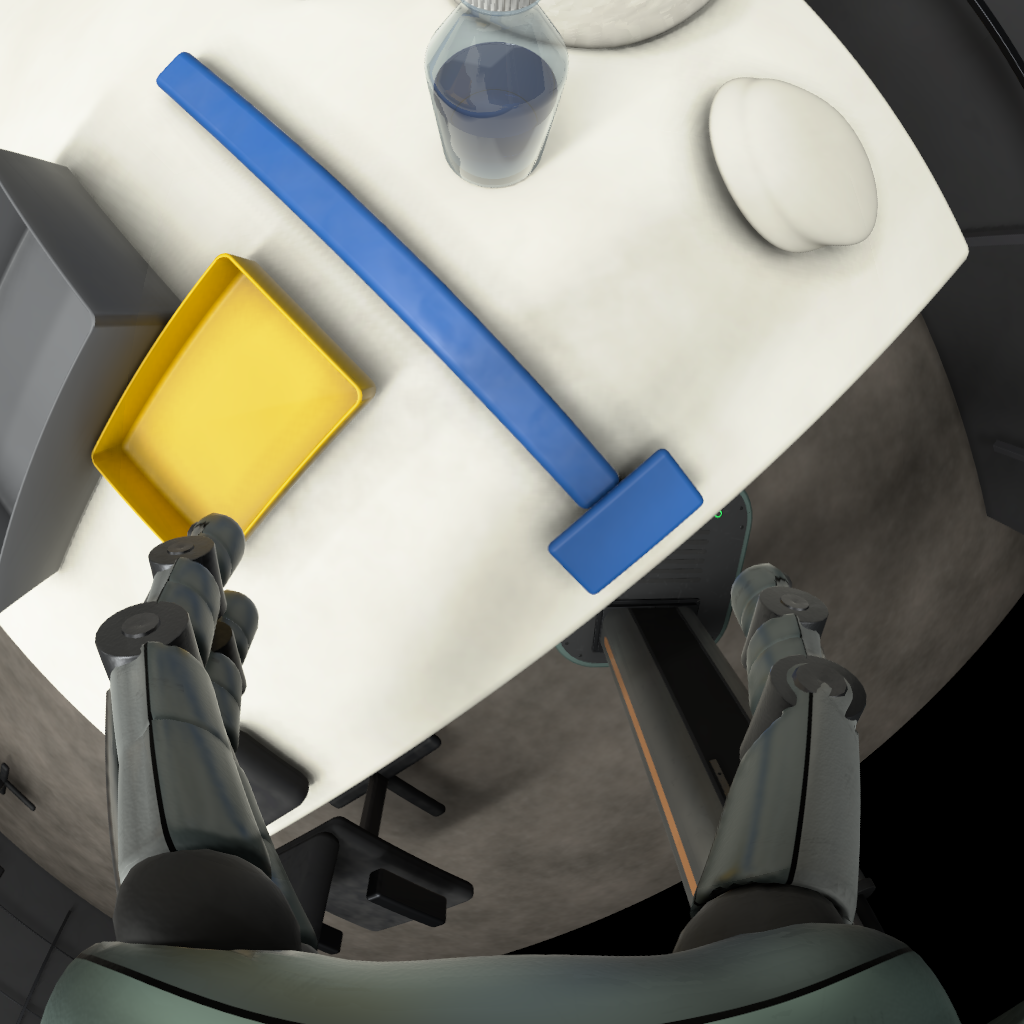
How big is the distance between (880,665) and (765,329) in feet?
5.888

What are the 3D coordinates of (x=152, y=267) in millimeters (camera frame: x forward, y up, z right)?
(320, 213, -313)

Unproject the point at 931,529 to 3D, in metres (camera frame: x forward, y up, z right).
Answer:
(1.301, -0.061, 1.451)

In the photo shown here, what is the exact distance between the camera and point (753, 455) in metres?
0.404

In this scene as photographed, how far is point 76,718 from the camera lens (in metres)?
1.423

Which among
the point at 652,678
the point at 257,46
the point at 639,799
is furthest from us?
the point at 639,799

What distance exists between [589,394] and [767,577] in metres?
0.284

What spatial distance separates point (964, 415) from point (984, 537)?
583 mm

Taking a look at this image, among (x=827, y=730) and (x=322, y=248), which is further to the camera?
(x=322, y=248)

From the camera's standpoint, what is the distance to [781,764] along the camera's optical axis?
58mm

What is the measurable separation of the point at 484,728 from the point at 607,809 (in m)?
0.652

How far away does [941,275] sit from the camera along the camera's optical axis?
34.5cm

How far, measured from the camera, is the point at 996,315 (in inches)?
30.33

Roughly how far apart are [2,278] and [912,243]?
3.115 feet

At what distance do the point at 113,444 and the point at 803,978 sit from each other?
0.511 m

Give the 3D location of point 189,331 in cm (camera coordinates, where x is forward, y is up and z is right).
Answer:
(33.2, 14.8, -26.4)

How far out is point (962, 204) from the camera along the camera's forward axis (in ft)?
2.117

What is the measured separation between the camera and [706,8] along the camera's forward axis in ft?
0.851

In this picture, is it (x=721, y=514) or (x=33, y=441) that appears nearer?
(x=33, y=441)

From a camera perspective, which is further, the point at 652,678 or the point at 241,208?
the point at 652,678

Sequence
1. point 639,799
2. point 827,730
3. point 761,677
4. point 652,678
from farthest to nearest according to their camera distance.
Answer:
point 639,799 → point 652,678 → point 761,677 → point 827,730

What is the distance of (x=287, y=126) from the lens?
0.955ft

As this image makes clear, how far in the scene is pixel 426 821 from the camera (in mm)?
1596
